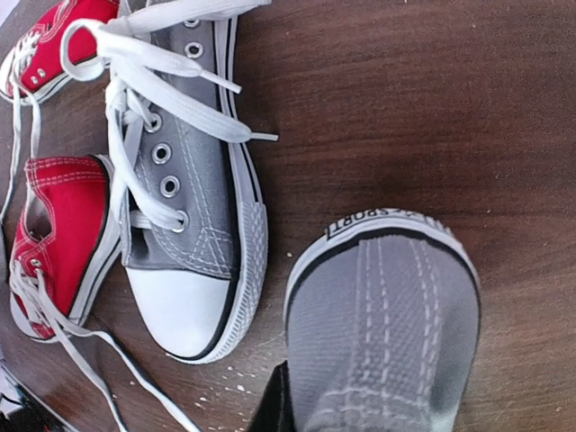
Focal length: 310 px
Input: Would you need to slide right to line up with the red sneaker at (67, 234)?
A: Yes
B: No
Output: B
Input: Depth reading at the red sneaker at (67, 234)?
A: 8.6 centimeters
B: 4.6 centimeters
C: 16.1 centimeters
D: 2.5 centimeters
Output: C
